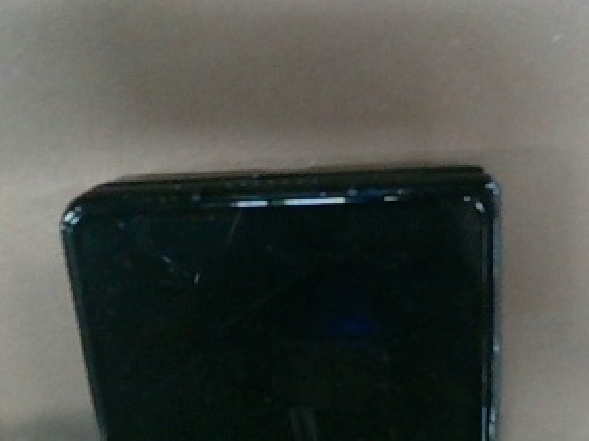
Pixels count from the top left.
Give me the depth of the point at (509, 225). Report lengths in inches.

That's 5.2in.

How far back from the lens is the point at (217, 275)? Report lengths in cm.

The camera is 12.4cm from the point at (217, 275).

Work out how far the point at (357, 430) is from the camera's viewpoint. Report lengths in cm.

12.9cm, roughly.

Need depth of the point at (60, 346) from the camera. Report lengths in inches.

Depth: 5.9in.

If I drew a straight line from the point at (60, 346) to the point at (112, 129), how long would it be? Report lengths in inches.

They're about 1.8in apart.

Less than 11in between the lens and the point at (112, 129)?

Yep.

